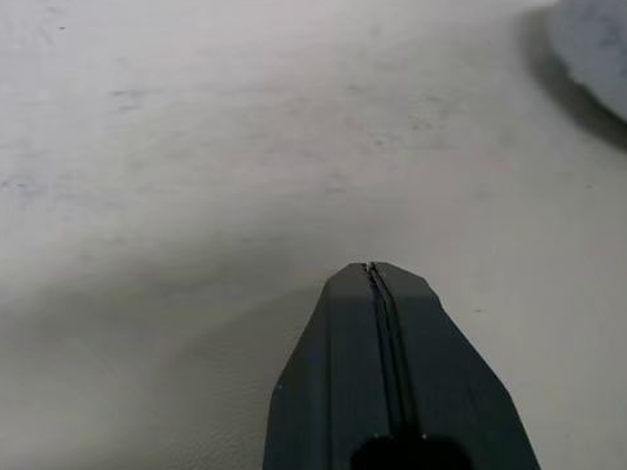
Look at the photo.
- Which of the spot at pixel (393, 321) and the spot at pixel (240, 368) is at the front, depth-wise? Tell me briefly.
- That would be the spot at pixel (393, 321).
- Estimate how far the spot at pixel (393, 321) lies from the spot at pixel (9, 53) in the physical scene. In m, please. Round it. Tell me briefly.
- Looks like 0.15 metres.
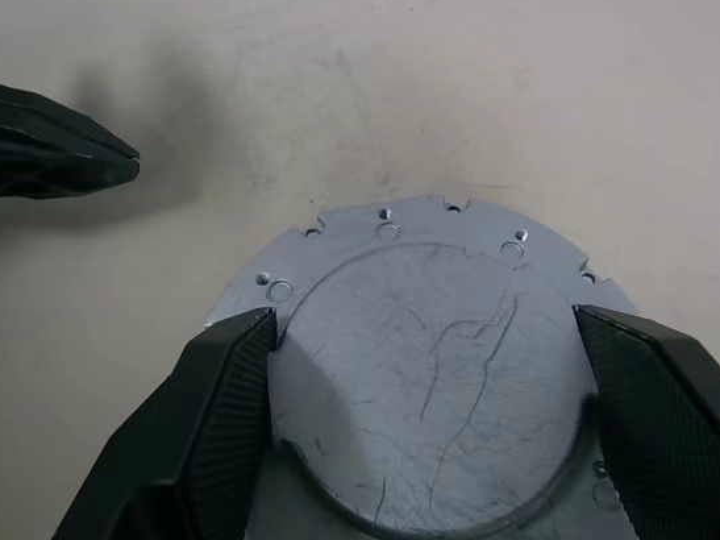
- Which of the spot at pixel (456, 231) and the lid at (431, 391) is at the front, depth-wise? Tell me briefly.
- That would be the lid at (431, 391).
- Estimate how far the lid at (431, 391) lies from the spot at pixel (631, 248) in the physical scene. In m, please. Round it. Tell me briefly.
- Looks like 0.09 metres.
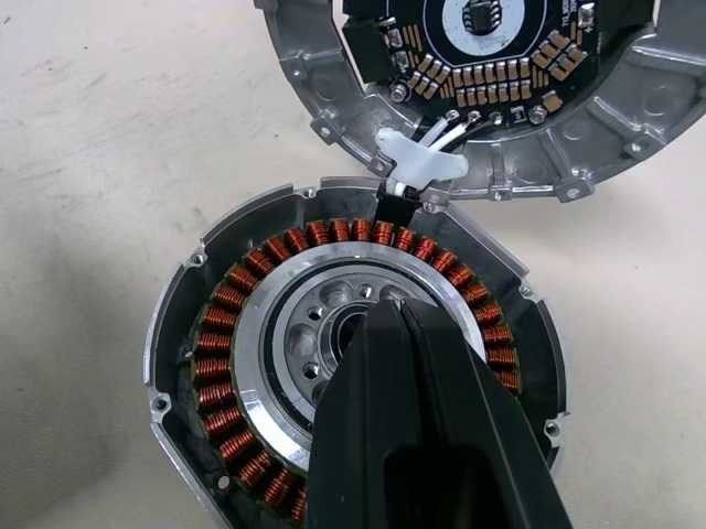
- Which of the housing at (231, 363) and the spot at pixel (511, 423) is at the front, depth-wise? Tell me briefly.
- That would be the spot at pixel (511, 423).
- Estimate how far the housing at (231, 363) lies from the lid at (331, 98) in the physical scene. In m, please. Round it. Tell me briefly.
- Looks like 0.07 metres.
